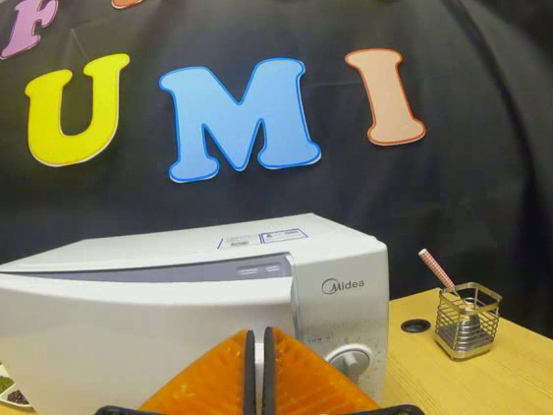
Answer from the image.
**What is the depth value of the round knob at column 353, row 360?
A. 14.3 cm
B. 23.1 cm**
B

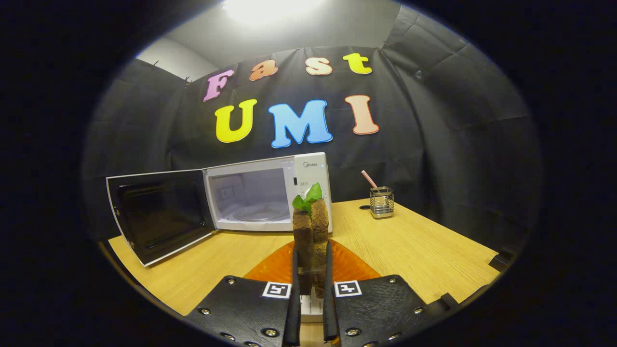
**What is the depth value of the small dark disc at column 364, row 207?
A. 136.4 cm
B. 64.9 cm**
B

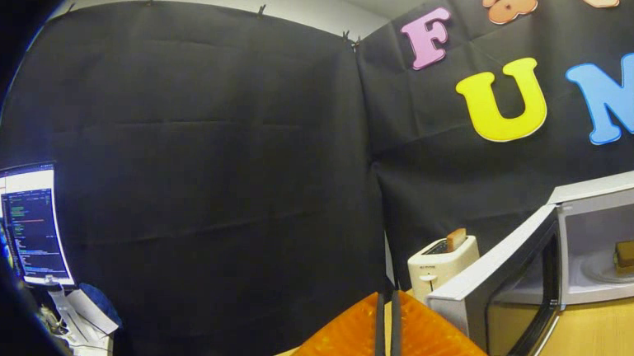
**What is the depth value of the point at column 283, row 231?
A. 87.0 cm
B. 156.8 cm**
A

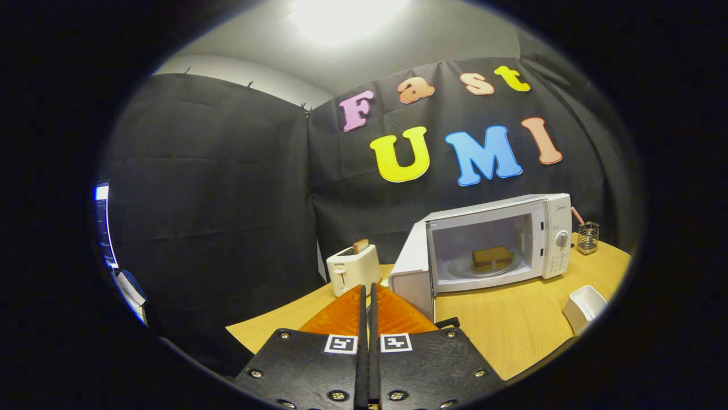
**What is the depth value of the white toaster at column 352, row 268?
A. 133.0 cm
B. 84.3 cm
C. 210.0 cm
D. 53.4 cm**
D

